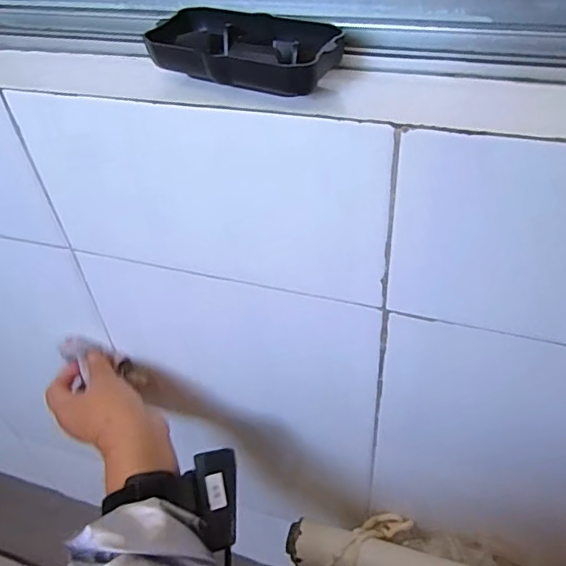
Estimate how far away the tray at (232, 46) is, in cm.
29.3
